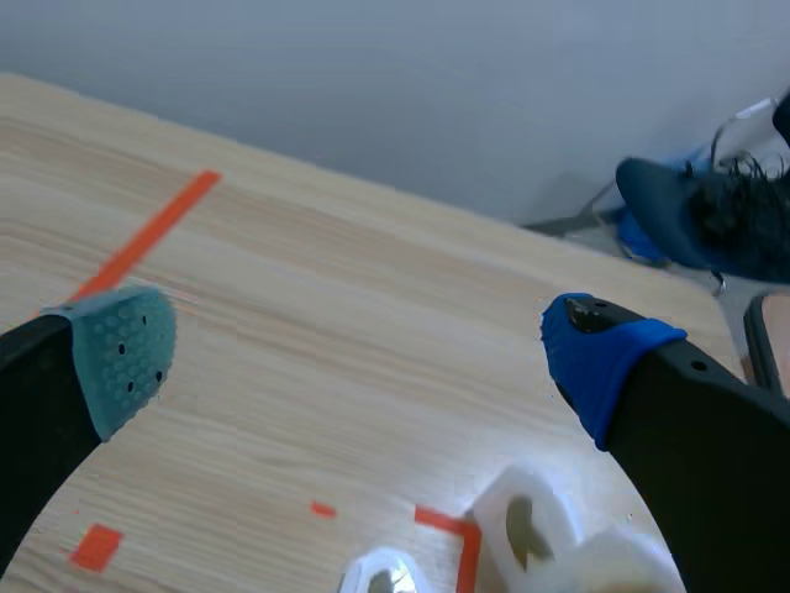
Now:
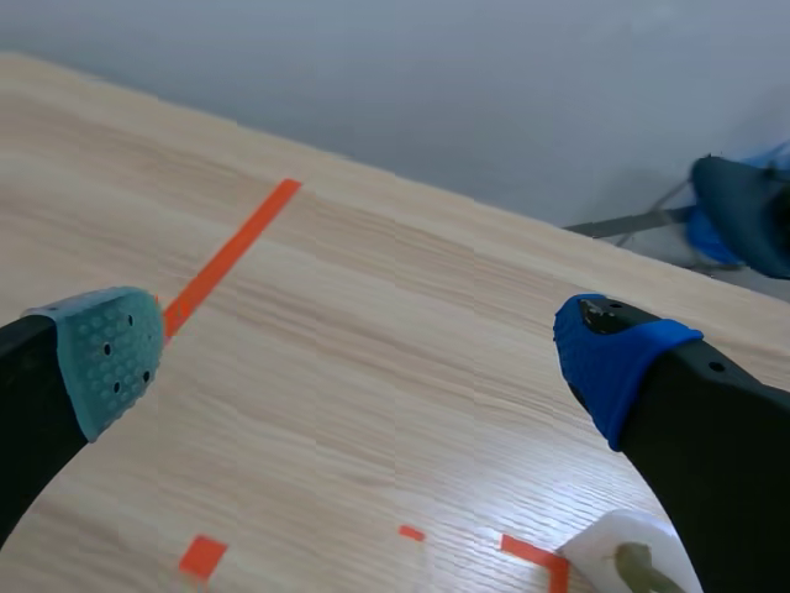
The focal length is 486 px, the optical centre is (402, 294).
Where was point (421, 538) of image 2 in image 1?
[332, 513]
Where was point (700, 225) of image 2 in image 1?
[630, 226]
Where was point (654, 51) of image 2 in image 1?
[578, 59]
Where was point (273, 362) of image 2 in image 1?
[183, 348]
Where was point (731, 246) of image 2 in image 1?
[655, 242]
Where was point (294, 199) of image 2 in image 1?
[213, 190]
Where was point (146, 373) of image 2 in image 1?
on the gripper
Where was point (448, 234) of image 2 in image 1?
[369, 222]
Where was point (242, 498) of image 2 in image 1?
[144, 484]
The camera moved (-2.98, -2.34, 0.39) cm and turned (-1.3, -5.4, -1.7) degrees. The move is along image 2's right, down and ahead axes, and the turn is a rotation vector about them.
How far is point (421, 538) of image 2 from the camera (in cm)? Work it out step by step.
Same point in image 1: (332, 513)
Lens distortion: small
With the camera's turn undone = (332, 513) rotated by (1.3, 5.4, 1.7) degrees = (373, 496)
Disparity in x = 373 − 421 = -48 px
Pixels from centre = 373 − 402 = -29 px
Depth = (focal length × move right − pixels from centre × move ahead) ÷ disparity = (486 × (-2.98) − (-29) × 0.39) ÷ (-48) = (-1448.28 − (-11.31)) ÷ (-48) = -1436.97 ÷ (-48) = 29.9 cm
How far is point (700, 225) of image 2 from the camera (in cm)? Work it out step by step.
Same point in image 1: (630, 226)
Lens distortion: small
With the camera's turn undone = (630, 226) rotated by (1.3, 5.4, 1.7) degrees = (692, 219)
Disparity in x = 692 − 700 = -8 px, too small to triangulate
Depth by eye ≈ 168.8 cm
